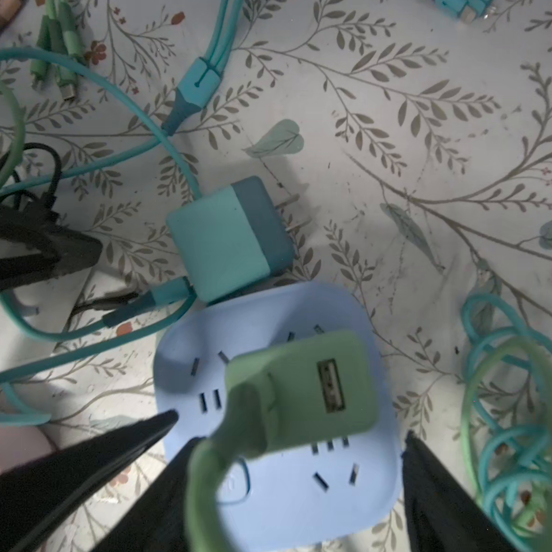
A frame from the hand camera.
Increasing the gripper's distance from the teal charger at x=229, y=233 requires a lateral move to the right.
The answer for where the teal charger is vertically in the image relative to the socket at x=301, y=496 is up.
